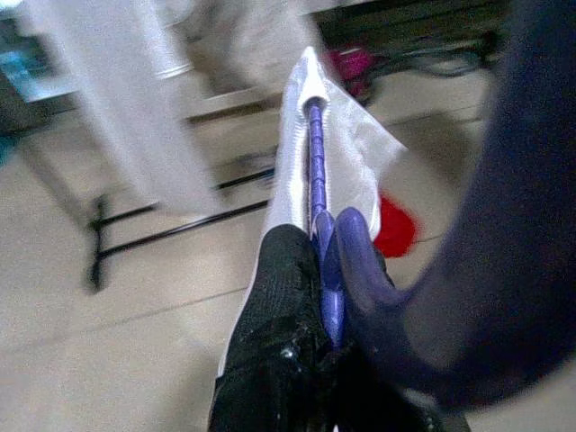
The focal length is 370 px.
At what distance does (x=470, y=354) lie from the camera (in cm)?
5.6

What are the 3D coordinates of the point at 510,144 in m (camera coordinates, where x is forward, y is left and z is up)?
(0.057, -0.035, 0.011)

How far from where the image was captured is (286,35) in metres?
0.764

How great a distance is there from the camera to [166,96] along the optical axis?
79.9 cm

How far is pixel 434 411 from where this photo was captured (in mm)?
62

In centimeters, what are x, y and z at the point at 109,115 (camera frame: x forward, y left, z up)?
(95.8, 46.7, 25.7)

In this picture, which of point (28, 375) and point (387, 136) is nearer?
point (387, 136)

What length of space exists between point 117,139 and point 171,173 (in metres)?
0.175

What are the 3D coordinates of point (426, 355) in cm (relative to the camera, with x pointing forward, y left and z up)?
(6.3, -2.4, -2.5)

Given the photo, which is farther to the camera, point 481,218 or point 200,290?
point 200,290

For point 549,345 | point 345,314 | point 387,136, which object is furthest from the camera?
point 387,136

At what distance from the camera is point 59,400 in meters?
0.844

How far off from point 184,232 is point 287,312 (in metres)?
1.109

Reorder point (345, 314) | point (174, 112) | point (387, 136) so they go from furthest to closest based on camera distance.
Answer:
point (174, 112) → point (387, 136) → point (345, 314)

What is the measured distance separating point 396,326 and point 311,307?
0.66 inches

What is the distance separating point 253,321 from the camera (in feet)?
0.212

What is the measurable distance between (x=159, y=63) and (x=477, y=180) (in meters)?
0.781

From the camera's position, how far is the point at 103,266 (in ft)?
3.546

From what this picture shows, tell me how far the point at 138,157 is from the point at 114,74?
26.6cm

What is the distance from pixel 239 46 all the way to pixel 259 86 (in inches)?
3.89

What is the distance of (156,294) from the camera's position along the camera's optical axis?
982 mm

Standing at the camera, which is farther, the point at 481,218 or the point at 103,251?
the point at 103,251

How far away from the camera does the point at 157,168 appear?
1035mm
